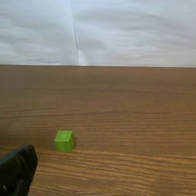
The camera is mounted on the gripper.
Q: Sideways adjustment for the green cube seen at (64, 140), in m?
A: left: 0.102 m
Q: Robot, how far forward along the gripper's axis is the green cube seen at (64, 140) from your fingertips, in m?
A: 0.161 m
